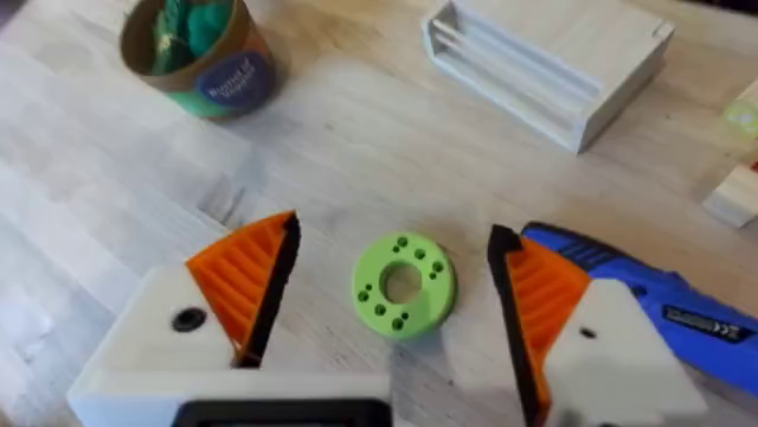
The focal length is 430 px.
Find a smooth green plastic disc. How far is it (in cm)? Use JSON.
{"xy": [398, 320], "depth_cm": 36.4}
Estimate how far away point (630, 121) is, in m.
0.385
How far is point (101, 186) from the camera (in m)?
0.523
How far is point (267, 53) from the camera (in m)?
0.482
